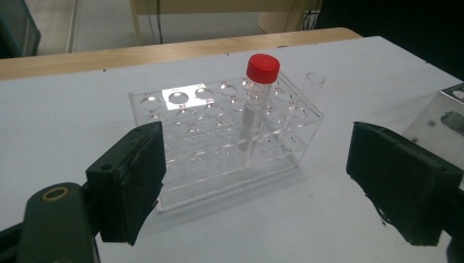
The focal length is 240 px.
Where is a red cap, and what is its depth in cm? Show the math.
Pixel: (263, 68)
Edge pixels: (249, 65), (277, 72)
Size in the image = √((277 − 249)² + (72 − 65)²) = 29 px
Real size ≈ 1.9 cm
Distance = focal length × real size / size in the image = 240 × 1.9 / 29 = 15.7 cm
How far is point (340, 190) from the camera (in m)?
0.244
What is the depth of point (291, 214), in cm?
22.0
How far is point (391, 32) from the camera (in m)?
1.027
